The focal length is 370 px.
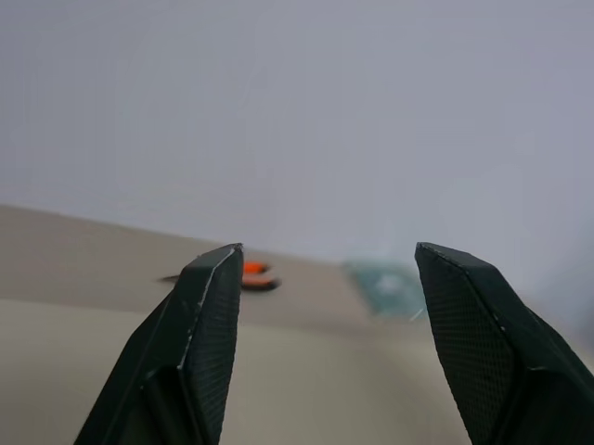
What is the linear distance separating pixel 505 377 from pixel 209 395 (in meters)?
0.052

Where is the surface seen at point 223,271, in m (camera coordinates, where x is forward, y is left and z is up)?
(0.082, 0.016, -0.011)

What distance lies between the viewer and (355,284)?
2.229ft

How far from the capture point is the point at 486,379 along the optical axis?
0.215 feet

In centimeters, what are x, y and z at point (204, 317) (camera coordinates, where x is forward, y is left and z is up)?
(6.7, 1.7, -1.7)

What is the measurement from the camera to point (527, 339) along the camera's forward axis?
0.060 m

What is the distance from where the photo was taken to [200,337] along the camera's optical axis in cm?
6.4

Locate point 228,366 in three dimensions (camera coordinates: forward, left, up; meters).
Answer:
(0.081, 0.015, -0.032)

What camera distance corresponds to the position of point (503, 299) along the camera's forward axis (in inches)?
2.63

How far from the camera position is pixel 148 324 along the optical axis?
6.5 cm

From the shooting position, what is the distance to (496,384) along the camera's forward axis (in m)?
0.063

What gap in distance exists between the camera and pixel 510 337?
60 mm

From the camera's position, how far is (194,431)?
6.2 cm
